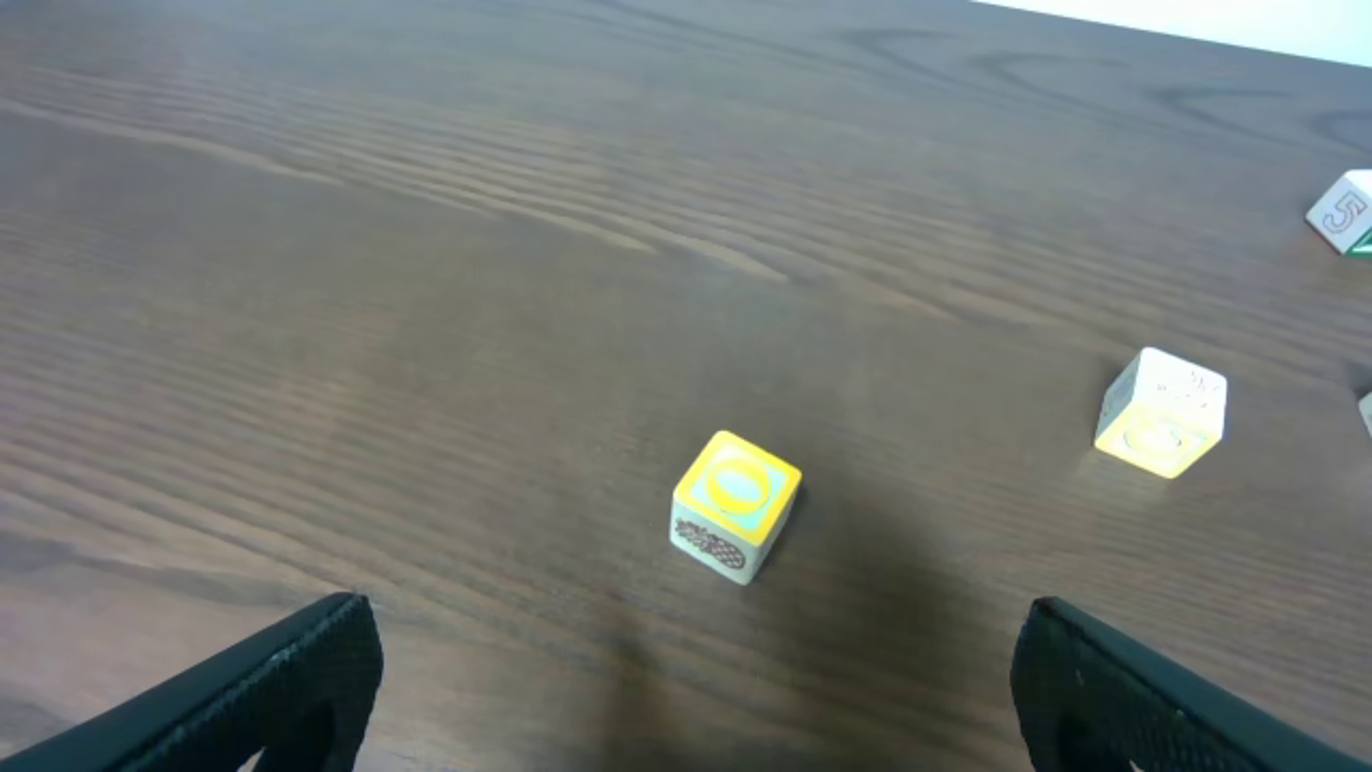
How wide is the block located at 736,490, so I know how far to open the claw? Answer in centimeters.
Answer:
roughly 3.1 centimeters
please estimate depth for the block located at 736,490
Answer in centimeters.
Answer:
roughly 20.6 centimeters
